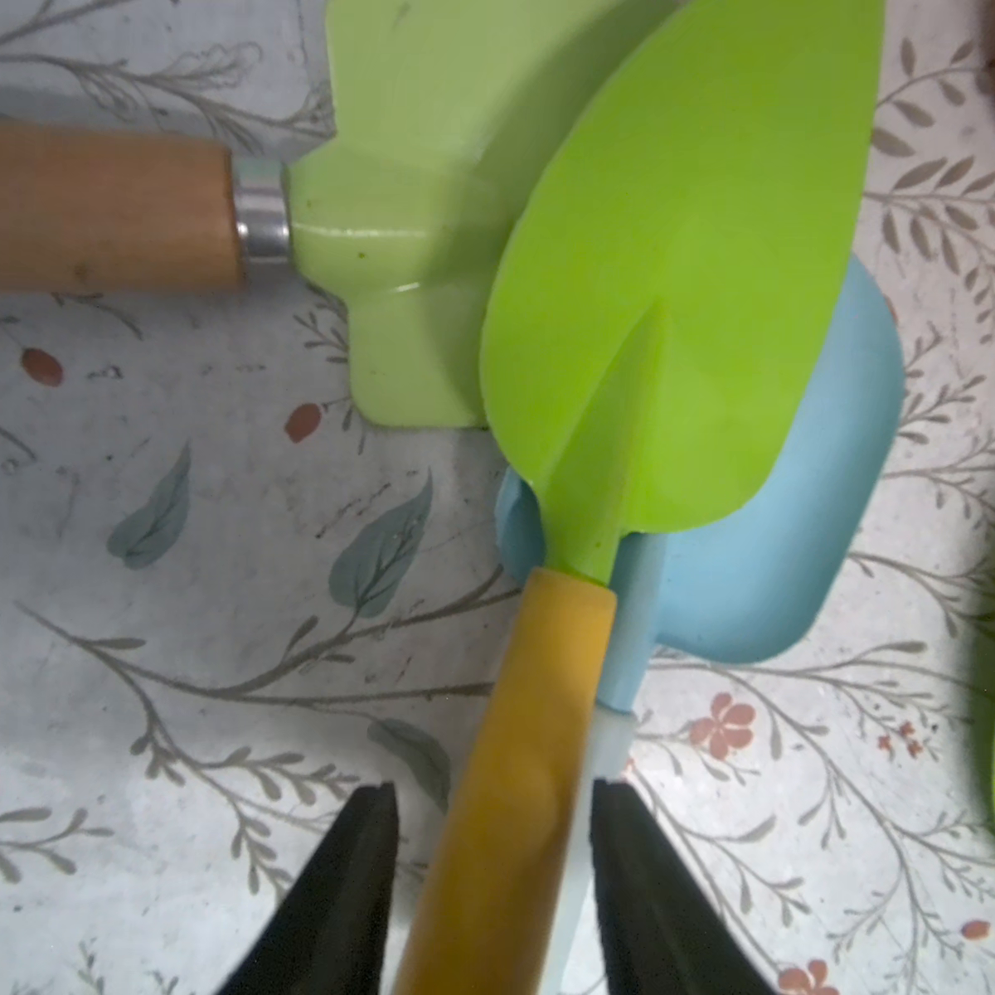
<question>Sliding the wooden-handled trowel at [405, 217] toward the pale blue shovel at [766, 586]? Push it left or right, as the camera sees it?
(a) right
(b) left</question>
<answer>a</answer>
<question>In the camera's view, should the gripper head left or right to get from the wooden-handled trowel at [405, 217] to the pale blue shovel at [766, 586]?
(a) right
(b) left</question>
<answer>a</answer>
